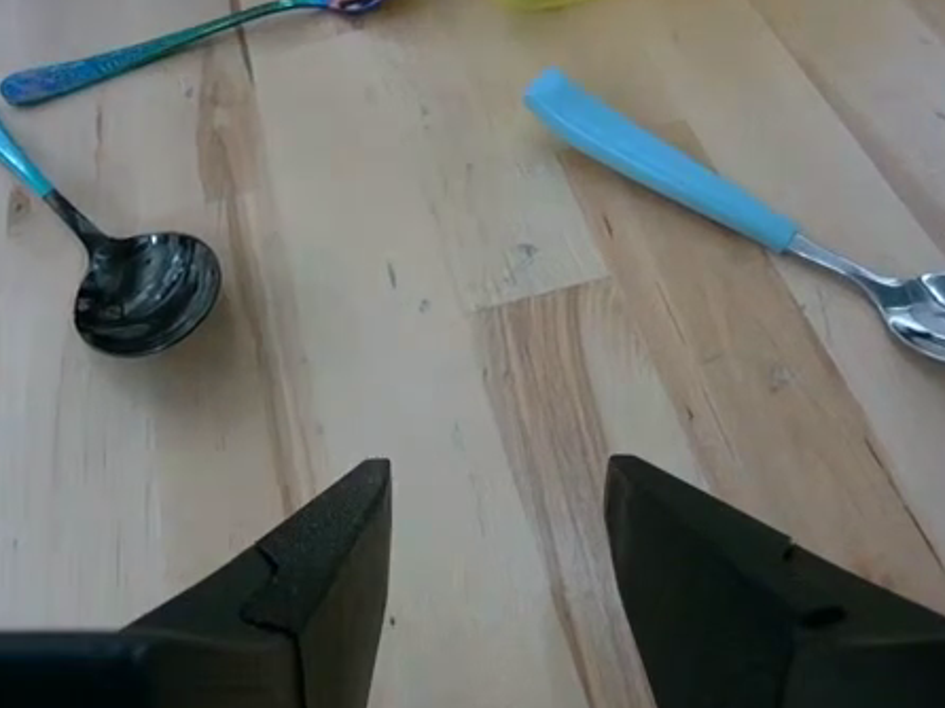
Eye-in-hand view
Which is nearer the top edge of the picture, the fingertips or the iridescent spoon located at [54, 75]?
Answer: The iridescent spoon located at [54, 75] is closer to the top edge than the fingertips.
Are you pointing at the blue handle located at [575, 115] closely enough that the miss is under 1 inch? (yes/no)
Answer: No
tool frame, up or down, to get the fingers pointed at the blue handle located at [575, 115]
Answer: It's up.
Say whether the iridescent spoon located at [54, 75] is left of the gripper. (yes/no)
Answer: Yes
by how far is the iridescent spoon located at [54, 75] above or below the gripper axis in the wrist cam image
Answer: Moving 2.8 inches up aligns it.
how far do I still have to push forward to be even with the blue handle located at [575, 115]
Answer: Approx. 4.7 inches.
